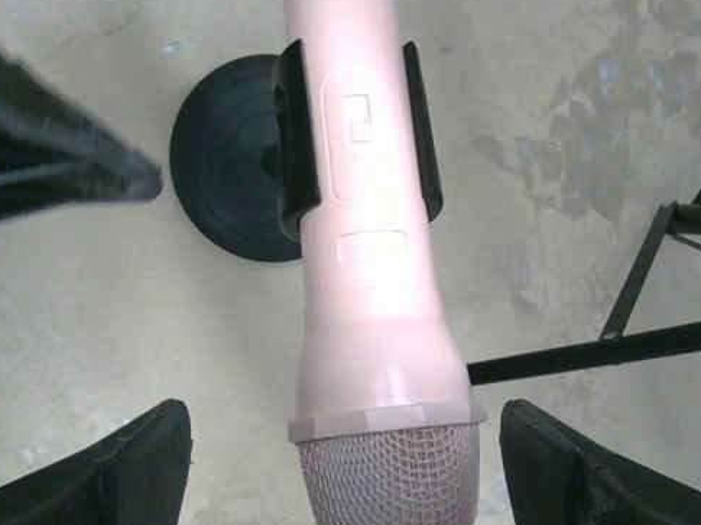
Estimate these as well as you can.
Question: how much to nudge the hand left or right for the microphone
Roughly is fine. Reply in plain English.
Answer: Should be 0.01 metres right.

